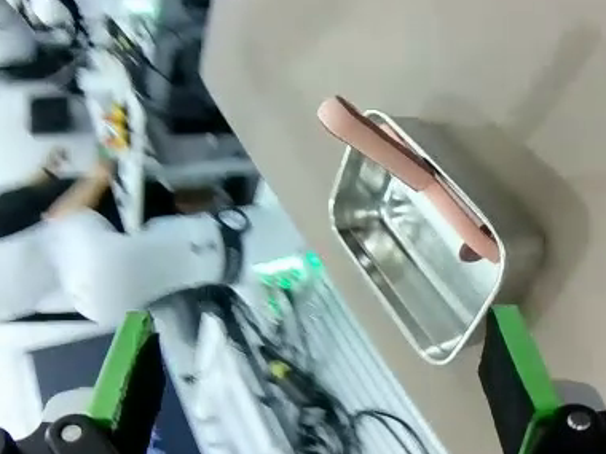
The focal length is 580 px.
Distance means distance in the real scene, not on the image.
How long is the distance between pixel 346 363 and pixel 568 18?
0.684 m

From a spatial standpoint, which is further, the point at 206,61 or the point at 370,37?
the point at 206,61

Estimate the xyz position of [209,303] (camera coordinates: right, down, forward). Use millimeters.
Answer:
(-222, 183, 1359)

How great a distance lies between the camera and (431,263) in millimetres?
480

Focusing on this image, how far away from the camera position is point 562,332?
0.366 meters

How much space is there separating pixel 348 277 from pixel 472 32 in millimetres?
289

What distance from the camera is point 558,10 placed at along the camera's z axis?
1.100ft

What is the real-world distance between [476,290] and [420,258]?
2.61 inches

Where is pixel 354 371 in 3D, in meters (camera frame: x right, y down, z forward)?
(0.079, 0.228, 0.885)

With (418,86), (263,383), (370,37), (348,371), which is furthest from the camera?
(263,383)

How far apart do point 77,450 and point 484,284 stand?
38.4 cm

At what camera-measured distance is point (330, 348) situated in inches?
37.00

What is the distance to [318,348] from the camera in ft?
3.219

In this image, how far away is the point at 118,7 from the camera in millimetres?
1752

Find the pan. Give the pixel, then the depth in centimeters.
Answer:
(440,247), 46.9 centimeters

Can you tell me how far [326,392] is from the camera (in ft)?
3.185

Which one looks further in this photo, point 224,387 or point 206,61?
point 224,387

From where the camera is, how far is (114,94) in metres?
2.150
